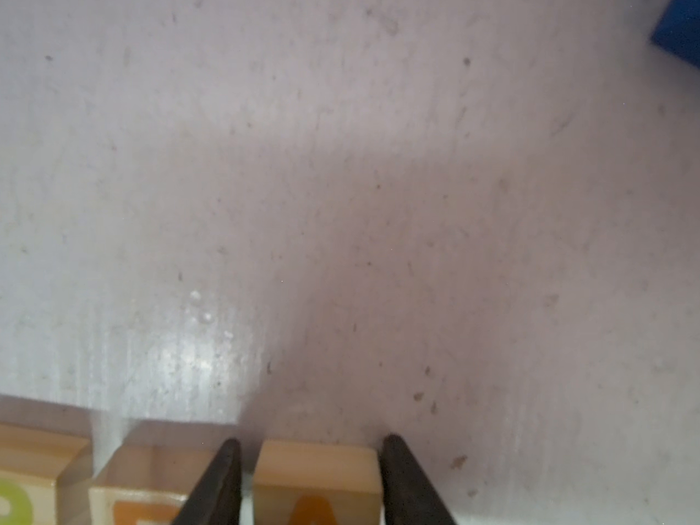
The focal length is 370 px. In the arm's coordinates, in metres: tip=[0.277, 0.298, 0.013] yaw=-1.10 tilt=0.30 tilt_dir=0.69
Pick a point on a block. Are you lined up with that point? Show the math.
Block: at (317, 485)
Spot straight below the gripper: (319, 458)
Offset right in the image ≈ 0.000 m
Offset up in the image ≈ 0.004 m
Image right, in the arm's axes = (cos(yaw), sin(yaw)) = (cos(-1.10), sin(-1.10)) = (0.454, -0.891)
Image up, in the arm's axes = (-sin(yaw), cos(yaw)) = (0.891, 0.454)
Move = offset right · image right + offset up · image up = 0.000 · (0.454, -0.891) + 0.004 · (0.891, 0.454) = (0.004, 0.002) m
Target = tip + move = (0.277, 0.298) + (0.004, 0.002) = (0.281, 0.300) m
Distance to move = √(0.004² + 0.002²) = 0.004 m
Lined up (within 0.02 m)? 0.004 < 0.02, so yes
